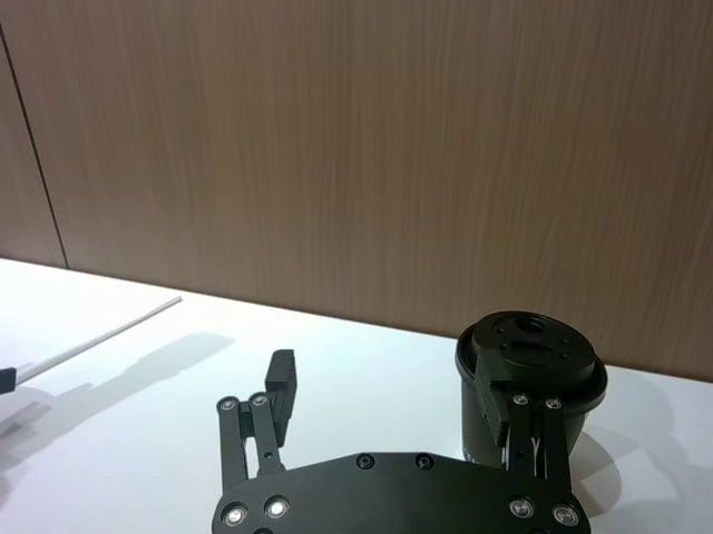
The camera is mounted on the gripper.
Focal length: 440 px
[INFO] camera depth of point (104, 368): 41.8 centimetres
[INFO] 3D distance between point (445, 472) and point (51, 72): 61.6 centimetres
[INFO] point (425, 307) distance from lens: 47.0 centimetres
[INFO] estimated 3D distance, point (104, 368) to point (425, 307): 32.5 centimetres
[INFO] depth margin point (100, 159) over point (621, 468): 21.7 centimetres
[INFO] point (445, 472) camera depth: 11.3 centimetres
[INFO] camera range to point (169, 278): 57.3 centimetres
